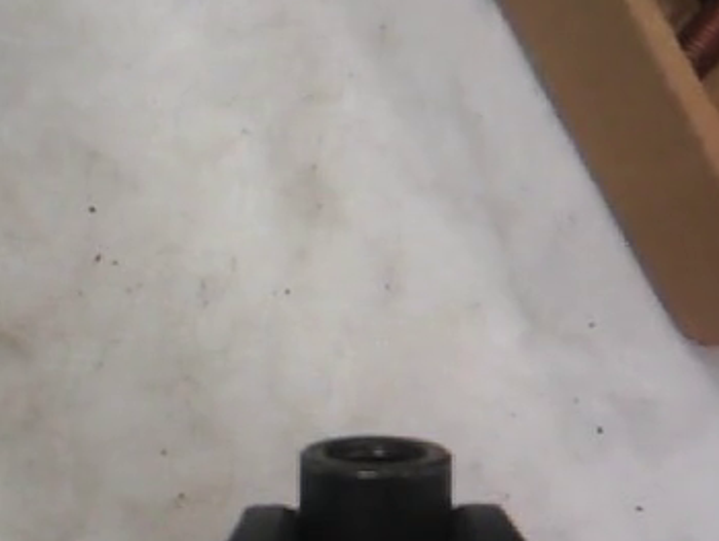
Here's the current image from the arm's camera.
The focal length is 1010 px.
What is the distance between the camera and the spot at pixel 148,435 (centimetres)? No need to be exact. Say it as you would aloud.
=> Seventeen centimetres.
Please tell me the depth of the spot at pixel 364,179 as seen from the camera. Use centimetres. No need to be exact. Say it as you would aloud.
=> Nineteen centimetres.
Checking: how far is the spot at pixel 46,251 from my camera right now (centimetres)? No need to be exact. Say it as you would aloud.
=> Seventeen centimetres.
